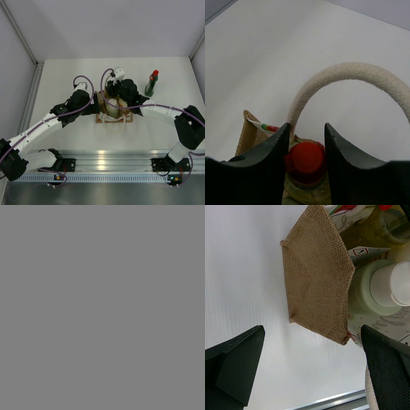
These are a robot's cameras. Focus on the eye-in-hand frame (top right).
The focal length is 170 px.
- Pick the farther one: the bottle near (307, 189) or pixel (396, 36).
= pixel (396, 36)
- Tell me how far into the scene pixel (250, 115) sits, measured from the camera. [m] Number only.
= 0.182
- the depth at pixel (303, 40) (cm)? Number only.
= 43.8
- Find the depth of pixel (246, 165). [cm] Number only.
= 6.2
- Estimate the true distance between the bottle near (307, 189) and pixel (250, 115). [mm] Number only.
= 98
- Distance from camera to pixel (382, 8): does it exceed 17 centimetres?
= Yes.
